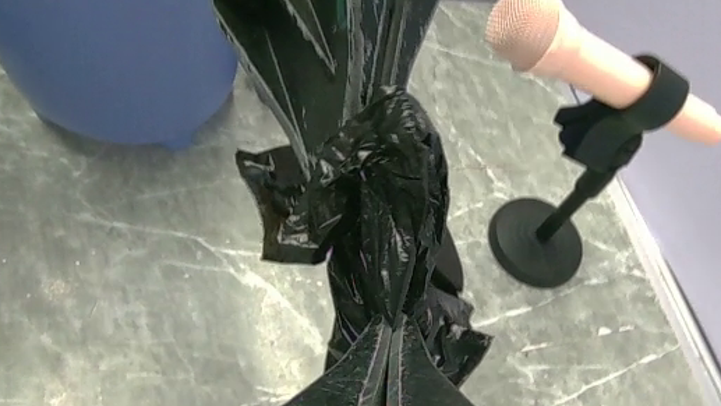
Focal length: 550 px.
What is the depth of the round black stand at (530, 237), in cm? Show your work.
Actual size ≈ 11.0 cm
Edge pixels: (500, 207), (571, 278)
Size in pixels = √((571 - 500)² + (278 - 207)²) = 100 px
Depth = focal length · actual size / size in pixels = 550 · 11.0 / 100 = 60.5 cm
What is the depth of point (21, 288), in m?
0.45
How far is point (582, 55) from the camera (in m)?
0.36
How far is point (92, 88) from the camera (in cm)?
43.6
